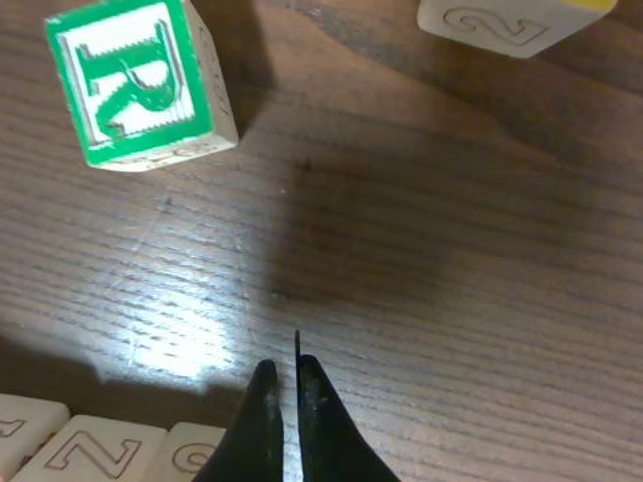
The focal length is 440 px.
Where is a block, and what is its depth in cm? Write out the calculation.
Location: (512, 27)
Edges: (422, 28), (580, 28)
Span in the image = 580 - 422 = 158 px
Real span ≈ 3.4 cm
Distance from the camera = focal length * real span / span in the image = 440 * 3.4 / 158 = 9.5 cm
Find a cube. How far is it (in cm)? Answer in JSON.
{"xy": [101, 449], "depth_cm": 11.2}
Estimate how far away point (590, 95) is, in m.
0.11
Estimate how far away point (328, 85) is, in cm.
11.1
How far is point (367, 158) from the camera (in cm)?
11.3
